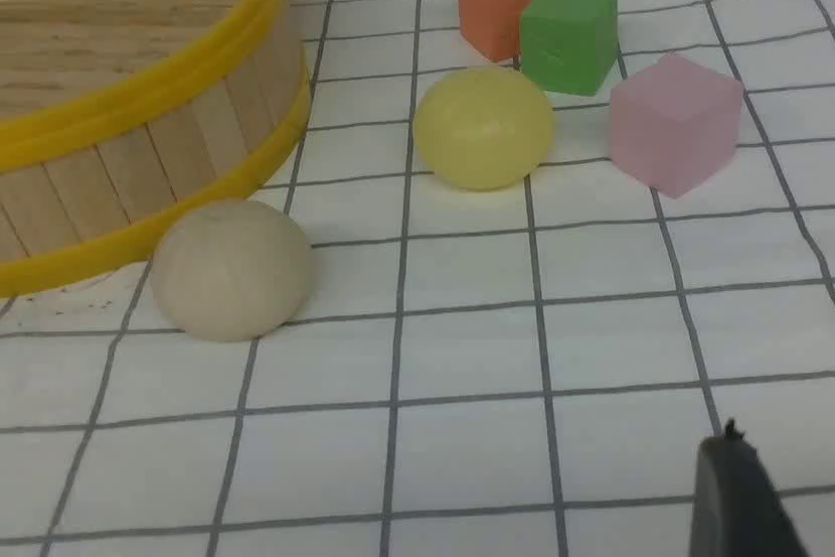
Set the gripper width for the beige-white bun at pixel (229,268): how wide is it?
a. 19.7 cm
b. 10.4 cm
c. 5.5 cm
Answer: c
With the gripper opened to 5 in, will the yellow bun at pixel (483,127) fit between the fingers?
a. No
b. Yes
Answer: b
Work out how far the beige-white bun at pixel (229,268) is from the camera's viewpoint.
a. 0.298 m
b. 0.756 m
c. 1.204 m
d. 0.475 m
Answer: a
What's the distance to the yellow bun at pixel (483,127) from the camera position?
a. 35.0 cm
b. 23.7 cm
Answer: a
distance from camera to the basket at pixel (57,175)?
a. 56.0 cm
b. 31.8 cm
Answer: b
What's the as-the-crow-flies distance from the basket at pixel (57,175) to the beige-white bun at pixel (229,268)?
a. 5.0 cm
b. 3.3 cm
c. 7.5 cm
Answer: c
